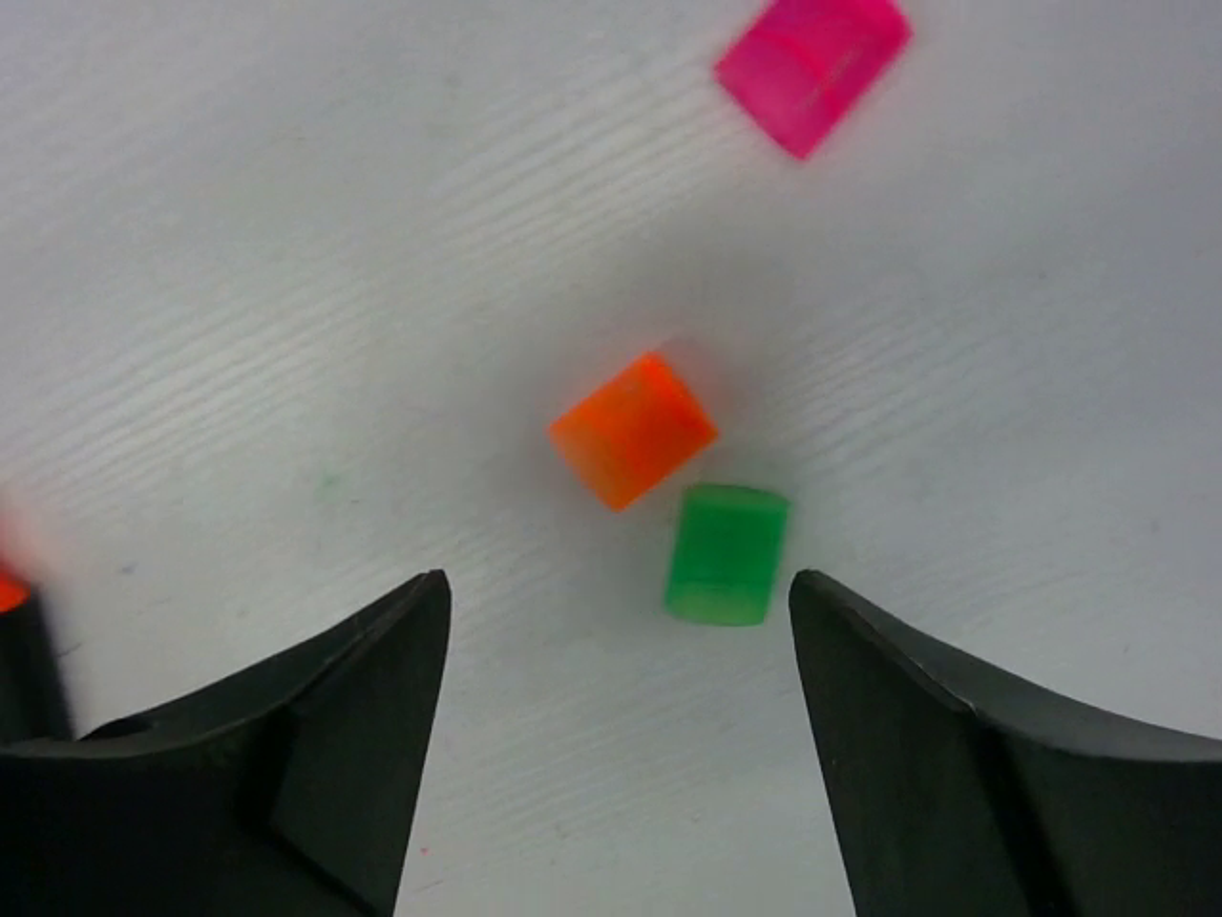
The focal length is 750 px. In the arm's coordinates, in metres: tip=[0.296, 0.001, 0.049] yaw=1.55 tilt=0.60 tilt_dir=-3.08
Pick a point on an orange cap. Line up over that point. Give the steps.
Orange cap: pixel (642, 425)
Where the gripper would land: (626, 516)
Gap right in the picture ~ 0.004 m
Gap up in the picture ~ 0.022 m
Picture right, in the arm's axes = (cos(yaw), sin(yaw)) = (cos(1.55), sin(1.55)) = (0.021, 1.000)
Picture up, in the arm's axes = (-sin(yaw), cos(yaw)) = (-1.000, 0.021)
Move = gap right * picture right + gap up * picture up = 0.004 * (0.021, 1.000) + 0.022 * (-1.000, 0.021) = (-0.022, 0.004) m
Target = tip + move = (0.296, 0.001) + (-0.022, 0.004) = (0.274, 0.005) m
Length of the move = sqrt((-0.022)**2 + 0.004**2) = 0.022 m
Lined up to begin with (within 0.02 m)? 0.022 >= 0.02, so no
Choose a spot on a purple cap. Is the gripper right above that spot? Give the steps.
Purple cap: pixel (808, 58)
Where the gripper would land: (626, 516)
Gap right in the picture ~ 0.036 m
Gap up in the picture ~ 0.096 m
Picture right, in the arm's axes = (cos(yaw), sin(yaw)) = (cos(1.55), sin(1.55)) = (0.021, 1.000)
Picture up, in the arm's axes = (-sin(yaw), cos(yaw)) = (-1.000, 0.021)
Move = gap right * picture right + gap up * picture up = 0.036 * (0.021, 1.000) + 0.096 * (-1.000, 0.021) = (-0.095, 0.038) m
Target = tip + move = (0.296, 0.001) + (-0.095, 0.038) = (0.201, 0.039) m
Length of the move = sqrt((-0.095)**2 + 0.038**2) = 0.102 m
Lined up (within 0.02 m)? 0.102 >= 0.02, so no
